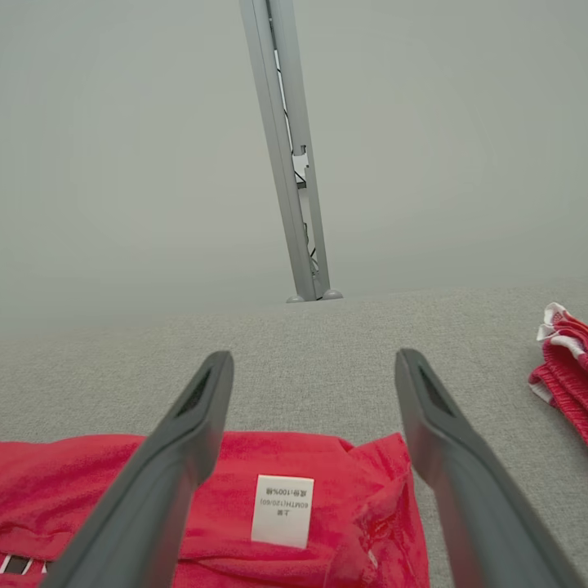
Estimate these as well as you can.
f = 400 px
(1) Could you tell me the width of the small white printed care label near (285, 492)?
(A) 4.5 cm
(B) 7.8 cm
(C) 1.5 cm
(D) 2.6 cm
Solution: (D) 2.6 cm
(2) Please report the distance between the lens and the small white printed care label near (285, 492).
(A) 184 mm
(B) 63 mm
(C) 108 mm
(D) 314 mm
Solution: (A) 184 mm
